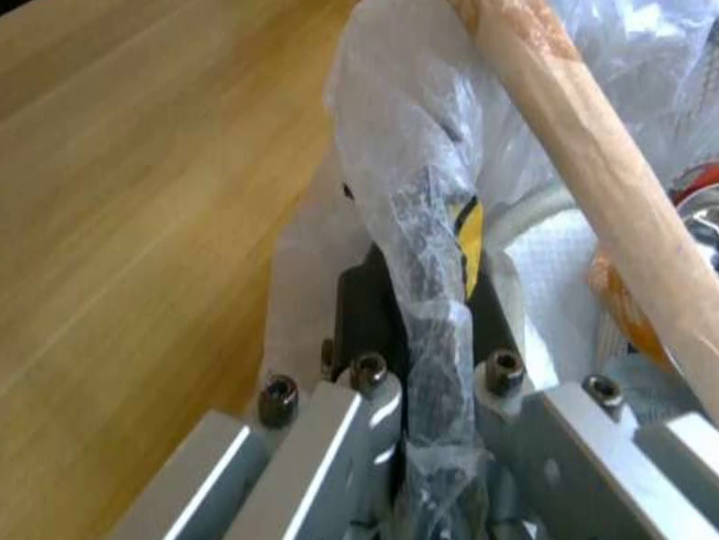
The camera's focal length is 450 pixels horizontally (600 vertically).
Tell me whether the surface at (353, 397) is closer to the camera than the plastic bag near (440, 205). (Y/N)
Y

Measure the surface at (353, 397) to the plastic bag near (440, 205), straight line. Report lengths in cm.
In the real scene, the surface at (353, 397) and the plastic bag near (440, 205) are separated by 4.4 cm, point to point.

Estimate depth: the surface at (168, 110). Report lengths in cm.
Looking through the camera, the surface at (168, 110) is about 39.2 cm away.

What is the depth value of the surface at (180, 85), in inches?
From the lens, the surface at (180, 85) is about 16.1 in away.

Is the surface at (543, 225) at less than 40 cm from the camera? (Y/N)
Y

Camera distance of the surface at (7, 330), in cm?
The z-distance from the camera to the surface at (7, 330) is 28.5 cm.

